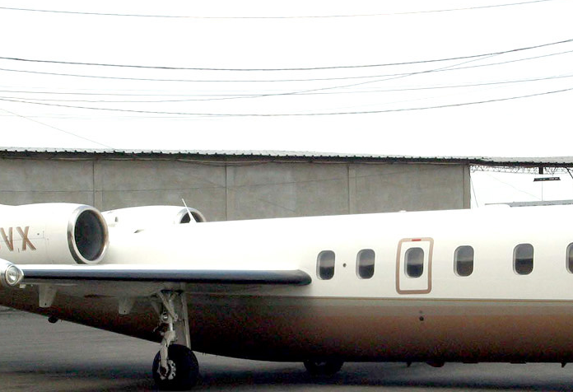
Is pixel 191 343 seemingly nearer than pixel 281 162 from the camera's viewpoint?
Yes

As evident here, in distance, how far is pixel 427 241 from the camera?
18.2 m

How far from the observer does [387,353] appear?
18.5 meters

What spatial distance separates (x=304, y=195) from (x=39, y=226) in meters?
26.1

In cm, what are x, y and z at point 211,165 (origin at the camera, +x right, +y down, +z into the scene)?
(-285, -114, 4475)

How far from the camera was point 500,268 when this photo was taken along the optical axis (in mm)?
17259

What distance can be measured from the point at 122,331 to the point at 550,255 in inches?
317

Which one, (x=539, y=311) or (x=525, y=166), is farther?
(x=525, y=166)

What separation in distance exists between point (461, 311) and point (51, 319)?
318 inches

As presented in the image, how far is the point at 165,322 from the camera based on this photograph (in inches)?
755

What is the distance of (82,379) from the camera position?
20.5 metres

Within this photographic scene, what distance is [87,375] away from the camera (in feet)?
69.6

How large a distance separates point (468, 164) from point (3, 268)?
35005 millimetres

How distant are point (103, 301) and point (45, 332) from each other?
12283 mm

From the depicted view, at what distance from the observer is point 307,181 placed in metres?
45.5

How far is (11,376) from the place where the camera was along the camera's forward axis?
821 inches

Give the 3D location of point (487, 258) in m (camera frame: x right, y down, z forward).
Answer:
(3.02, 0.94, 17.44)

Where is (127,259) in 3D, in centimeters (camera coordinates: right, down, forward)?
(-288, 116, 2113)

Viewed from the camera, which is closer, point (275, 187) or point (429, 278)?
point (429, 278)

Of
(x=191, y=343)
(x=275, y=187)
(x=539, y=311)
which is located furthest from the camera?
(x=275, y=187)

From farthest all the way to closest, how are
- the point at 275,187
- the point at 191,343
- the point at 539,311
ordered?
1. the point at 275,187
2. the point at 191,343
3. the point at 539,311

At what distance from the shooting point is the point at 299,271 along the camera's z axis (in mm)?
19218

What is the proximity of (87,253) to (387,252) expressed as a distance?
5.42m
